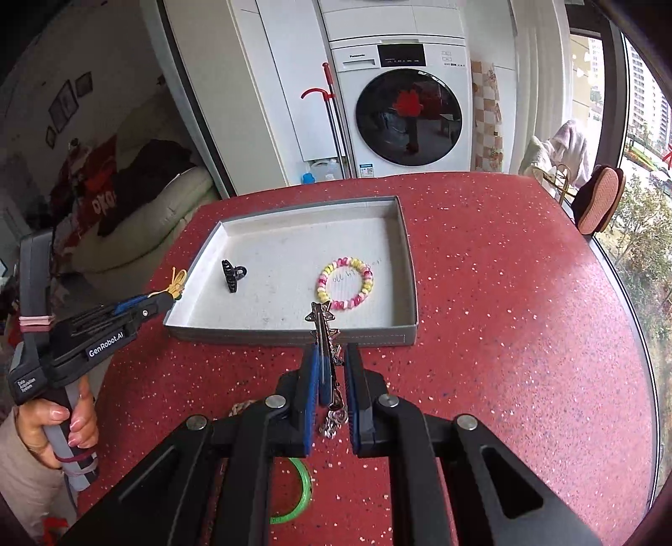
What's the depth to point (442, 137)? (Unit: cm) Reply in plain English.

About 98.9 centimetres.

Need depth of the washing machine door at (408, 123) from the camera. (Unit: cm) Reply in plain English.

97.6 centimetres or so.

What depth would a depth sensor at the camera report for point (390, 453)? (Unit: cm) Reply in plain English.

Around 6.1 centimetres.

